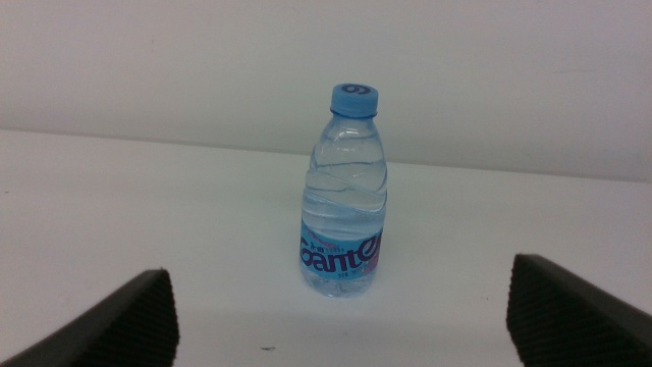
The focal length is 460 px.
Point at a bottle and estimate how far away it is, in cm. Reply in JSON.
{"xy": [344, 192], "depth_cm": 33.0}
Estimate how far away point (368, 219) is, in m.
0.34
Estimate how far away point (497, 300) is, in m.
0.40
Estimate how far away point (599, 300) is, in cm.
9.3
